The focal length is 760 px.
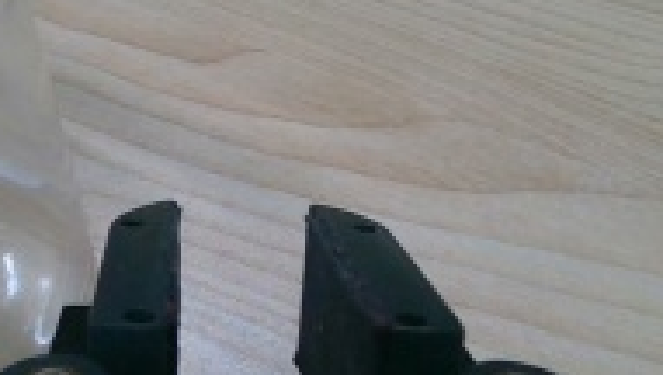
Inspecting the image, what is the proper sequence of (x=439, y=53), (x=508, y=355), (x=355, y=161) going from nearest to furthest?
(x=508, y=355) → (x=355, y=161) → (x=439, y=53)

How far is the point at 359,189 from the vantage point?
0.589ft

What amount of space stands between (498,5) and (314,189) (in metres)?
0.087

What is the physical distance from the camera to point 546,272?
0.551 ft

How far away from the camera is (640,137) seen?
0.197 meters

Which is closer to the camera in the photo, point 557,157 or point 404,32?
point 557,157

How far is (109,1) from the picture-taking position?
22.1 cm

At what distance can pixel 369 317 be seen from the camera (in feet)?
0.257

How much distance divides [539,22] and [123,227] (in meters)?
0.162

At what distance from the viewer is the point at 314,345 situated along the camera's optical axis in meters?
0.098

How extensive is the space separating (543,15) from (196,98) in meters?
0.100

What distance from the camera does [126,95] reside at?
195 millimetres

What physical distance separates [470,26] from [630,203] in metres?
0.068

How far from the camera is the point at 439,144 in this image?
7.51 inches

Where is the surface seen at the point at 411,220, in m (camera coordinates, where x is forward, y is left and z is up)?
(0.174, -0.017, -0.008)

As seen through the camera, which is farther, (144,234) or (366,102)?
(366,102)

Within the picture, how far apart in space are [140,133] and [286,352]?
2.79 inches

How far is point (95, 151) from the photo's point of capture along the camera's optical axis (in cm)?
18.1

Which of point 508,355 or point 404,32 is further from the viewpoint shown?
point 404,32

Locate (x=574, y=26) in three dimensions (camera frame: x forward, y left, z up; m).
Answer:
(0.224, -0.064, 0.043)

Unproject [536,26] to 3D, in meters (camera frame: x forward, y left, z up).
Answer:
(0.223, -0.054, 0.043)

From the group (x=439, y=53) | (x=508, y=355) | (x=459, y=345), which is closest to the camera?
(x=459, y=345)

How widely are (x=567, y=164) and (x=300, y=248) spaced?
6.7cm
